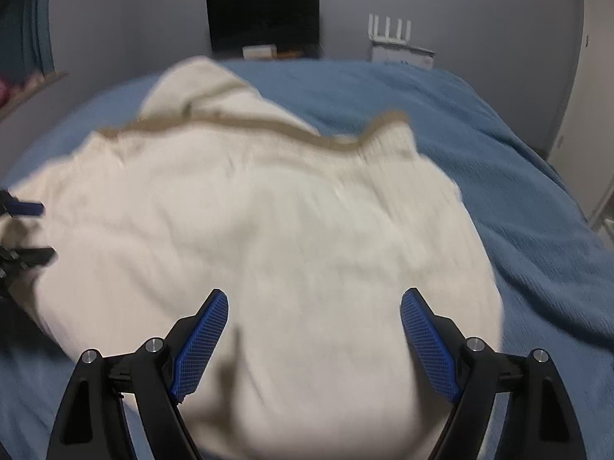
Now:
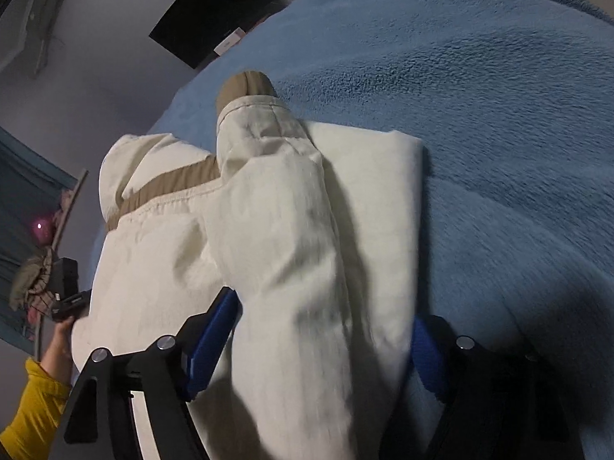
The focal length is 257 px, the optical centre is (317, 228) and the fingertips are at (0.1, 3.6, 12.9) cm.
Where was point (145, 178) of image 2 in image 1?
[252, 112]
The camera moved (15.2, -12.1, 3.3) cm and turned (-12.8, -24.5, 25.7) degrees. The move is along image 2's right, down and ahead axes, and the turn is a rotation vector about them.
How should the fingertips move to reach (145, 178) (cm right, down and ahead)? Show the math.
Same point in image 1: (252, 112)
Lens distortion: too large to triangulate
Depth ≈ 23.3 cm
Right of the camera ≈ -19.0 cm
Down from the camera ≈ -5.6 cm
Offset = (right, down, depth) - fingertips = (-19.0, -5.6, 23.3) - (0.1, 3.6, 12.9) = (-19.1, -9.2, 10.4) cm
Would the fingertips close on that exact spot? no
